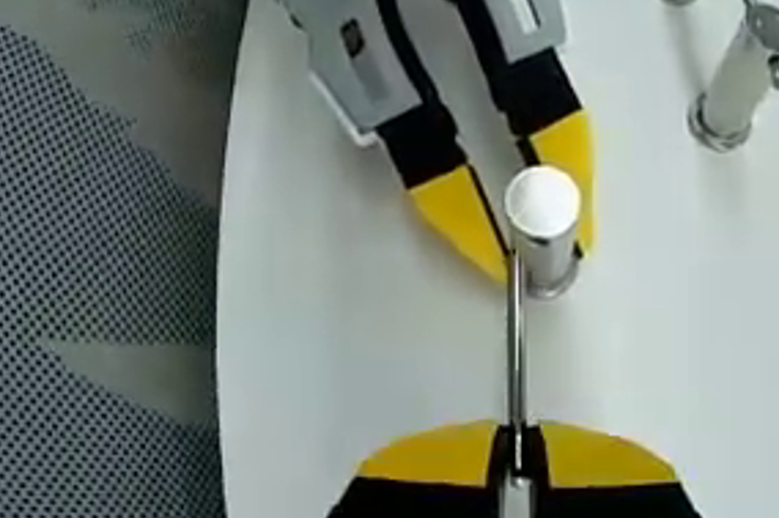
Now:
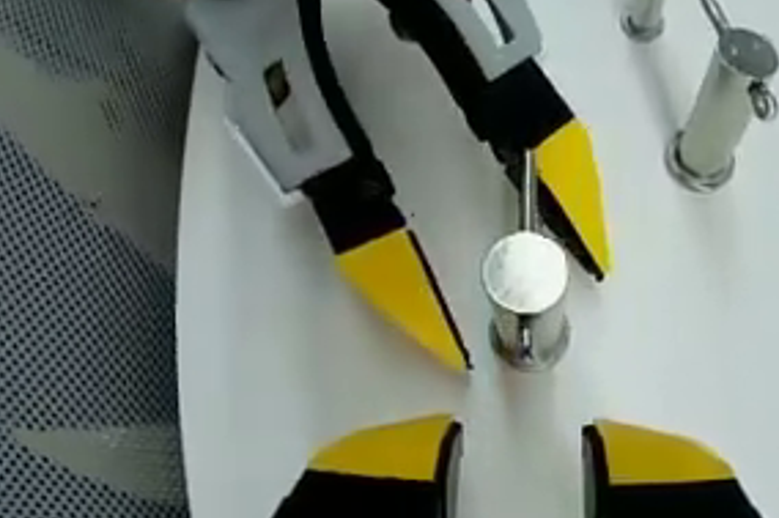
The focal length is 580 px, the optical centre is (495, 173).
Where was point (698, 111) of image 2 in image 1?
[721, 75]
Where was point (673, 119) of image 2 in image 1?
[698, 80]
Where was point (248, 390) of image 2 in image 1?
[284, 303]
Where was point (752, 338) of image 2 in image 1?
[753, 290]
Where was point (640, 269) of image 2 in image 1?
[648, 221]
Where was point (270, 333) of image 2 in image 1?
[309, 250]
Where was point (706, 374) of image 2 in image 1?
[708, 318]
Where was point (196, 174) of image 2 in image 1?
[245, 100]
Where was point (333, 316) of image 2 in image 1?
[370, 238]
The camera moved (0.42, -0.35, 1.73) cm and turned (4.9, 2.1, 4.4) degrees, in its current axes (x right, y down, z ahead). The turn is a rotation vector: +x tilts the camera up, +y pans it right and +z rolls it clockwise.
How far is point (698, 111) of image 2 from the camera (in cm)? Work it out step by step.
Same point in image 1: (721, 75)
Lens distortion: too large to triangulate
Depth ≈ 18.0 cm
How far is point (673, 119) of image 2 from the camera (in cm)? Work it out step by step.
Same point in image 1: (698, 80)
Lens distortion: too large to triangulate
Depth ≈ 22.0 cm
